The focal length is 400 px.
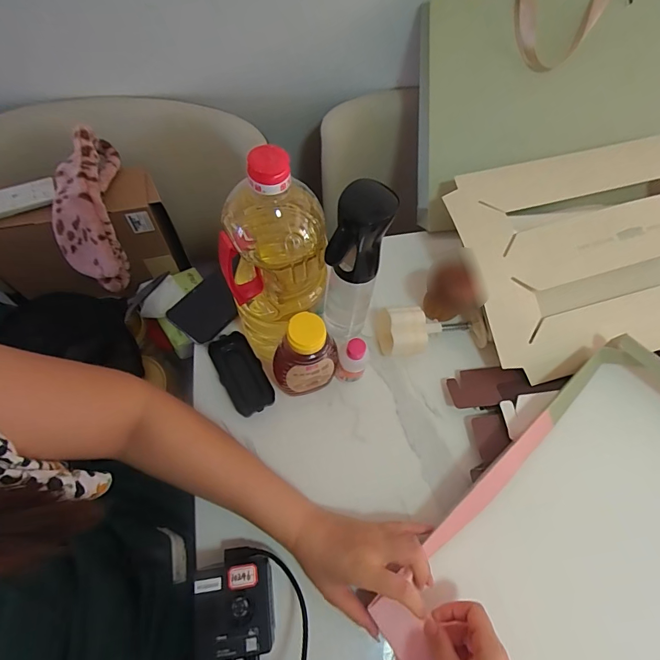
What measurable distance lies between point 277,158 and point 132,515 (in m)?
0.415

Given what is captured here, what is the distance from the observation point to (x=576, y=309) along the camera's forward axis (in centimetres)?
52.8

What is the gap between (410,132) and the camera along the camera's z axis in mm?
667

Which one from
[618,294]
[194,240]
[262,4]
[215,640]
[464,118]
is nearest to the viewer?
[215,640]

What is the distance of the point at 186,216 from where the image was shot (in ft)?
2.432

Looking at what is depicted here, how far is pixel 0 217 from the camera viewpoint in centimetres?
55.6

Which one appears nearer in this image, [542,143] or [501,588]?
[501,588]

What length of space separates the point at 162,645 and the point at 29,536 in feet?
0.802

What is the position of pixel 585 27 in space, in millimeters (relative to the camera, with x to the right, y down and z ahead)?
(360, -425, 563)

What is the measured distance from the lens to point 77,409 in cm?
33.6

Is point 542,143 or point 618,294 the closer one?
point 618,294

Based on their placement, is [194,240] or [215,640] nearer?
[215,640]

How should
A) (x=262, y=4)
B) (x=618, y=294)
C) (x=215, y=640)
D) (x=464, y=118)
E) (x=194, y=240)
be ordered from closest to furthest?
1. (x=215, y=640)
2. (x=262, y=4)
3. (x=618, y=294)
4. (x=464, y=118)
5. (x=194, y=240)

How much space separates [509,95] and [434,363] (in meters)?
0.415

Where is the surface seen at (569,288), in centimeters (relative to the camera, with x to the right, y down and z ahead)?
(31.6, -5.4, 52.8)

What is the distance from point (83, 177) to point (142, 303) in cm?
21.8

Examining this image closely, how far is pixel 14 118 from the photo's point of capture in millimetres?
588

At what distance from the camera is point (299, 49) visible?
572 mm

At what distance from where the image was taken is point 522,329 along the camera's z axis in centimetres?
52.8

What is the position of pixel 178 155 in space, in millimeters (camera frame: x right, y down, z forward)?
(-236, -273, 625)

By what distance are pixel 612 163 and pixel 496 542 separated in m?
0.569

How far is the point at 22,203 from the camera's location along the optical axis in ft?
1.845

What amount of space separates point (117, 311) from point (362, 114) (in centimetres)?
49.8
